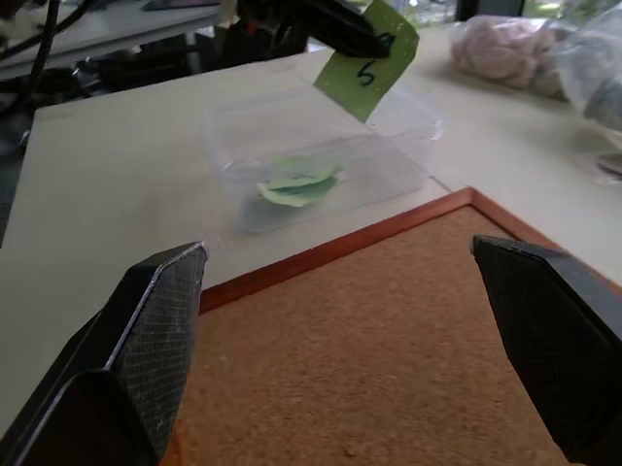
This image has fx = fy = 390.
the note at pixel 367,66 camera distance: 297 mm
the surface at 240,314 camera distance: 243 mm
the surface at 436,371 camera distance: 206 mm
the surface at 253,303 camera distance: 250 mm
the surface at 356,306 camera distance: 244 mm
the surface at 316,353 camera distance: 218 mm
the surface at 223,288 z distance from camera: 260 mm
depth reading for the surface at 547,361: 70 mm
